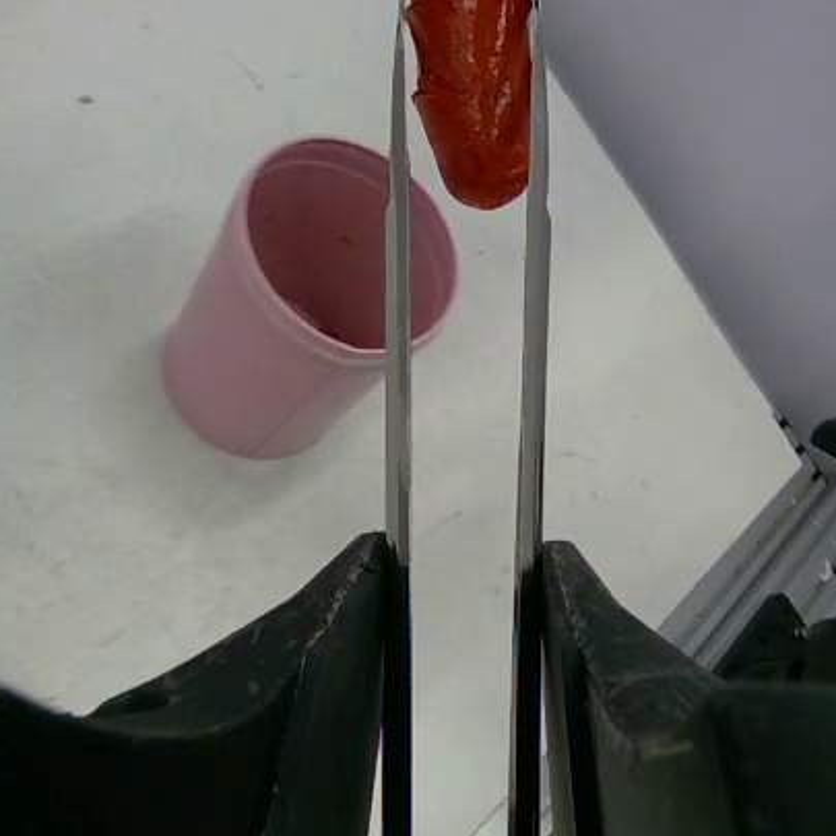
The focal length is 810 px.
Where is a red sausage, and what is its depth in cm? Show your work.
Position in the image: (467, 15)
Edge pixels: (418, 86), (529, 86)
Apparent size = 529 - 418 = 111 px
Real size ≈ 2.1 cm
Distance from the camera = focal length * real size / apparent size = 810 * 2.1 / 111 = 15.3 cm
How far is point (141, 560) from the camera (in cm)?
41.5
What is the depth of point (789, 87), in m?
0.642
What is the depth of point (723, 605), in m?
0.629
